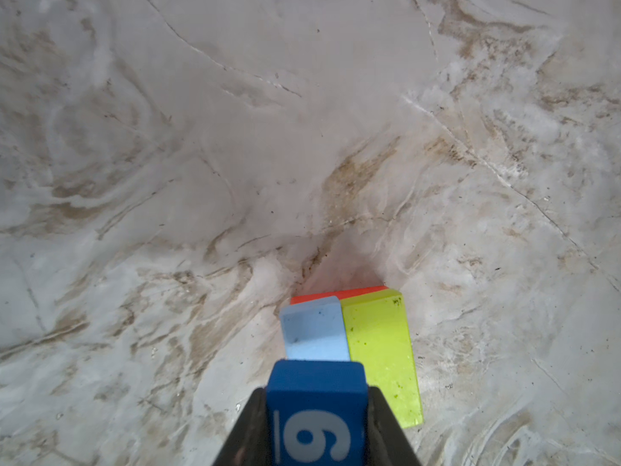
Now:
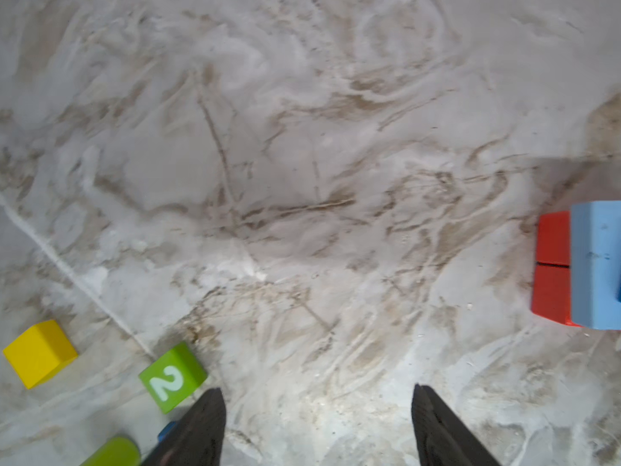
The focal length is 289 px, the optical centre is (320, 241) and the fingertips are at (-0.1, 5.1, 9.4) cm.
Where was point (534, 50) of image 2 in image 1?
[254, 122]
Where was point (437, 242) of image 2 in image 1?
[191, 348]
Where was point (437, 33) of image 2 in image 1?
[144, 117]
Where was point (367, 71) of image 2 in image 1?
[69, 174]
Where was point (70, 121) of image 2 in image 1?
out of view
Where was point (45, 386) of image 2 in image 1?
out of view
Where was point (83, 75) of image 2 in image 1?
out of view
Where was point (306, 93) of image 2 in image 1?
out of view
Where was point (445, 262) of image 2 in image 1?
[203, 368]
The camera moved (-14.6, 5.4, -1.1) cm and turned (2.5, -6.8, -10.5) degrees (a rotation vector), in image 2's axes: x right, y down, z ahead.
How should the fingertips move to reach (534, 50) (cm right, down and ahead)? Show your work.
In image 1: (254, 122)
Lens distortion: small
Without the rotation = (254, 122) rotated by (-2.5, 6.8, 10.5) degrees = (311, 132)
Shift in x = 311 - 534 = -223 px
Pixels from centre = 311 - 320 = -9 px
Depth = (focal length * move right - pixels from centre * move ahead) / shift = (289 * (-14.6) - (-9) * (-1.1)) / (-223) = (-4219.4 - 9.9) / (-223) = -4229.3 / (-223) = 19.0 cm
Right of the camera ≈ 14.0 cm
Down from the camera ≈ -11.8 cm
From the fingertips = (right, down, depth) - fingertips = (14.0, -11.8, 19.0) - (-0.1, 5.1, 9.4) = (14.1, -16.9, 9.6) cm
Is that point where the fingertips would close? no
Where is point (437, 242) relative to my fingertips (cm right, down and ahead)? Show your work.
In image 1: (191, 348)
Lens distortion: small
Without the rotation = (191, 348) rotated by (-2.5, 6.8, 10.5) degrees = (211, 335)
Shift in x = 211 - 437 = -226 px
Pixels from centre = 211 - 320 = -109 px
Depth = (focal length * move right - pixels from centre * move ahead) / shift = (289 * (-14.6) - (-109) * (-1.1)) / (-226) = (-4219.4 - 119.9) / (-226) = -4339.3 / (-226) = 19.2 cm
Right of the camera = (x - centre x) * depth / focal length = (437 - 320) * 19.2 / 289 = 7.8 cm
Down from the camera = (y - centre y) * depth / focal length = (242 - 241) * 19.2 / 289 = 0.1 cm
From the fingertips = (right, down, depth) - fingertips = (7.8, 0.1, 19.2) - (-0.1, 5.1, 9.4) = (7.9, -5.0, 9.8) cm
Is that point where the fingertips would close? no
